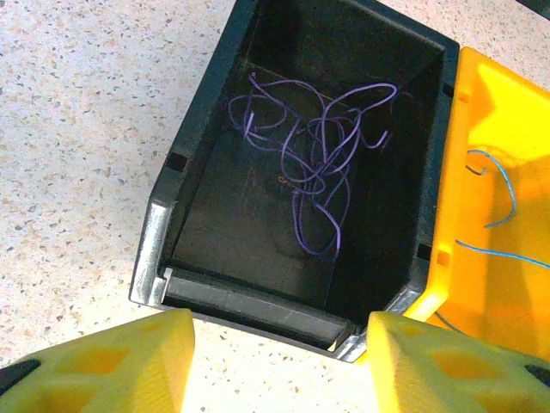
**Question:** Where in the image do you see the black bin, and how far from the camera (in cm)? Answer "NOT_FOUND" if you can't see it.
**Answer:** x=173, y=216, 12.9 centimetres

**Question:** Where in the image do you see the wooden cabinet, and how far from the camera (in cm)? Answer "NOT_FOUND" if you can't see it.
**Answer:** NOT_FOUND

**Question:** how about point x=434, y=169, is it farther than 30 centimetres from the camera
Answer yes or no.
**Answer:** no

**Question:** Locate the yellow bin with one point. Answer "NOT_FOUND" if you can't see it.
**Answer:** x=481, y=103

